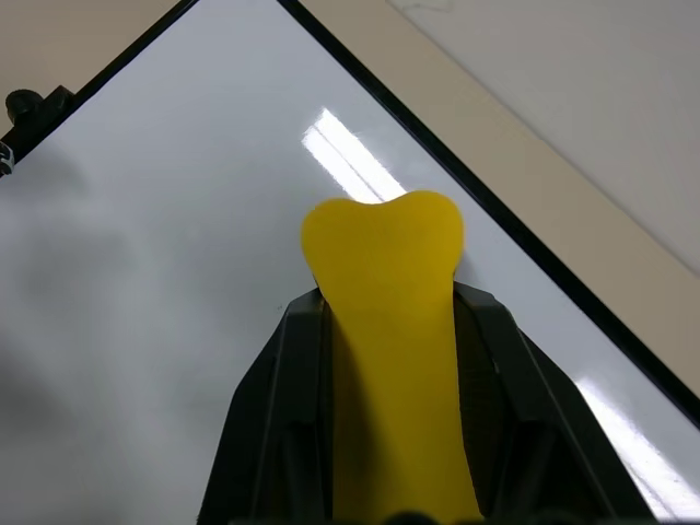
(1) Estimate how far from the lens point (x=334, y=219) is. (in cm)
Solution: I'd say 9.3 centimetres.
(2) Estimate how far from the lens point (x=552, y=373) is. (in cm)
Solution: I'd say 6.7 centimetres.
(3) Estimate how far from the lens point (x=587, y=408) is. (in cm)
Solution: I'd say 6.4 centimetres.
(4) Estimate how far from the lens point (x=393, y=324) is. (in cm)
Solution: I'd say 8.7 centimetres.
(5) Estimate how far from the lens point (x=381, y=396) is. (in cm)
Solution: I'd say 8.5 centimetres.
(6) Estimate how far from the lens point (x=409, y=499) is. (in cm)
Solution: I'd say 8.0 centimetres.
